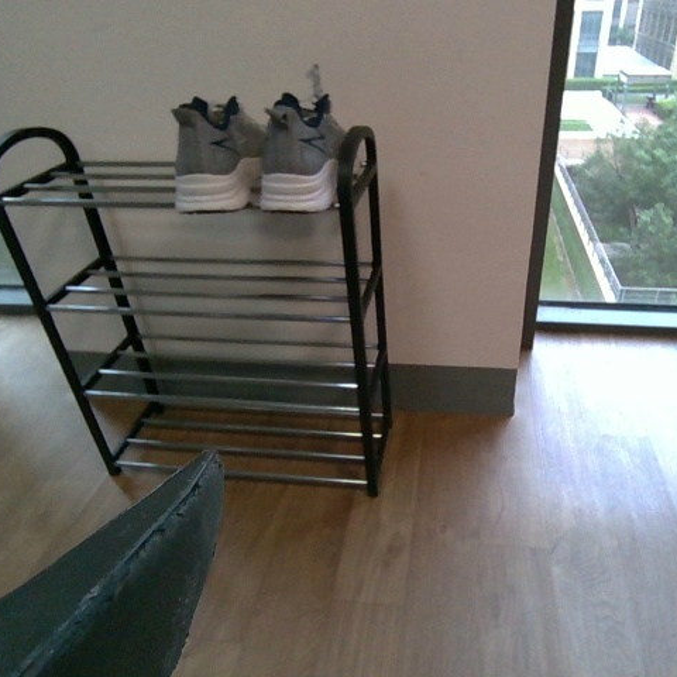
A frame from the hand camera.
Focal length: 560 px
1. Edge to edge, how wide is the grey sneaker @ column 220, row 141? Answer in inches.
3.8 inches
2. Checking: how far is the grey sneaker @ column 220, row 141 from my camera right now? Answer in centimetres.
64.5 centimetres
